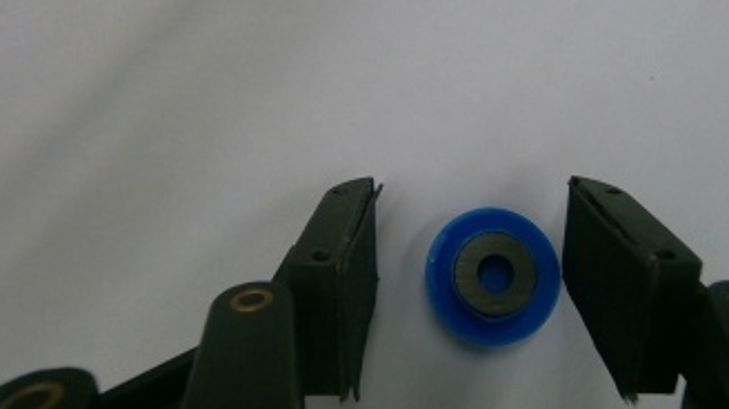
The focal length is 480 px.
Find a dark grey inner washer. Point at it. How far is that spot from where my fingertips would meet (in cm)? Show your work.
Where the fingertips would meet: pixel (466, 216), depth: about 11.2 cm
Dark grey inner washer: pixel (496, 305), depth: about 10.5 cm
Forward = object depth - fingertip depth = 10.5 - 11.2 = -0.7 cm
Right of the fingertips: about 0.6 cm
Down from the fingertips: about 1.9 cm
Straight-line distance = sqrt(forward^2 + right^2 + down^2) = sqrt((-0.7)^2 + 0.6^2 + 1.9^2) = 2.1 cm
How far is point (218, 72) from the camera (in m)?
0.120
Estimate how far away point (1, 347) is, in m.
0.101
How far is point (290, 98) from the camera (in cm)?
12.0
